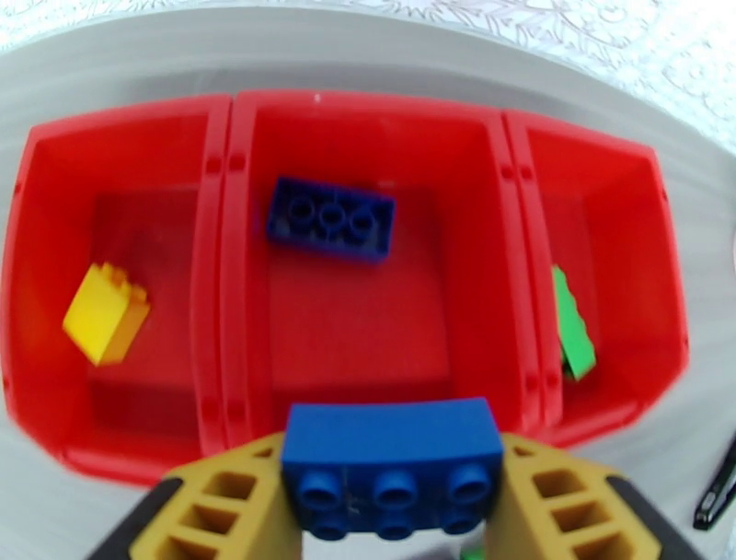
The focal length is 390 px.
Of the blue brick at (395,442) and the point at (509,410), which has the smaller depth?
1. the point at (509,410) 2. the blue brick at (395,442)
Answer:
2.
What's the distance to the point at (243,405) from the camera position?
1. 11.7 centimeters 2. 36.9 centimeters 3. 20.8 centimeters 4. 65.4 centimeters
Answer:
1.
the camera and the point at (350,493) more than 3 centimeters apart?
1. Yes 2. No
Answer:
1.
please estimate depth for the point at (677,324)
1. 11.5 centimeters 2. 7.7 centimeters 3. 25.4 centimeters 4. 17.1 centimeters
Answer:
4.
Let me know the depth of the point at (326,484).
1. 13.4 centimeters 2. 6.2 centimeters
Answer:
2.
what depth is the point at (306,73) at
1. 4.3 centimeters 2. 23.2 centimeters 3. 13.2 centimeters 4. 7.5 centimeters
Answer:
2.
